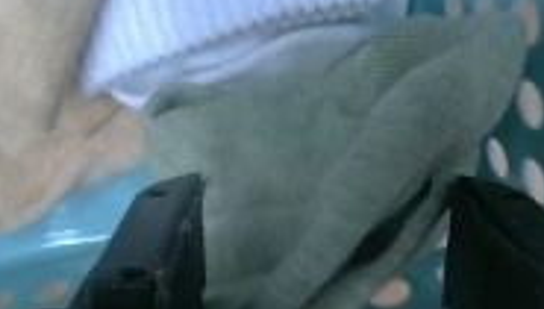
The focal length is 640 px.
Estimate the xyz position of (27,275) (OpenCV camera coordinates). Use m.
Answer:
(-0.064, 0.032, 0.164)

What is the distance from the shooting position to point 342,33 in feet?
0.445

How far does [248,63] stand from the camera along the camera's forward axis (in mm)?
132

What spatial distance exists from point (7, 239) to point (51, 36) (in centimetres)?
6.9

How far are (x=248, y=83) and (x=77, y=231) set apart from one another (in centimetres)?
6.9

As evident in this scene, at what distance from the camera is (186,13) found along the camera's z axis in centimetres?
12.8

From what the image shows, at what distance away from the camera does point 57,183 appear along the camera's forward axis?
15.1cm

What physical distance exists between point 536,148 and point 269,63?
5.5 cm

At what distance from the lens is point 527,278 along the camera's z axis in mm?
75

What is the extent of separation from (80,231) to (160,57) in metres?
0.062

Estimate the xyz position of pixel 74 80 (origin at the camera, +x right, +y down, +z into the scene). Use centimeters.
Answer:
(-4.1, -1.5, 13.2)

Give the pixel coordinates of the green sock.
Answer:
(304,136)

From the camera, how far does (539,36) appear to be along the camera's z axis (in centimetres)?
10.8

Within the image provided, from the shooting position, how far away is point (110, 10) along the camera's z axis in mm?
128

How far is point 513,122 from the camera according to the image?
12.4 cm
